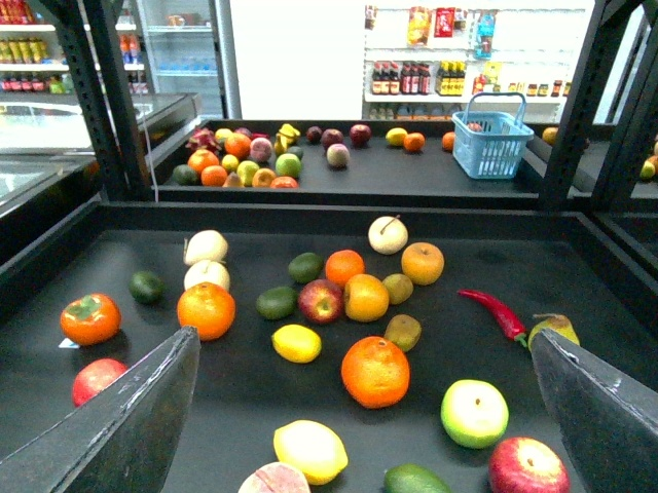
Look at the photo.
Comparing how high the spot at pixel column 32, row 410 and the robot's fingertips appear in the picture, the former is lower.
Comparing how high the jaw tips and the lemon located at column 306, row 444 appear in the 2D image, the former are higher.
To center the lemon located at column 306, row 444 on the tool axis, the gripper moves 35 millimeters left and 378 millimeters down.
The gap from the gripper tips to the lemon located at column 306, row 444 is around 446 millimeters.
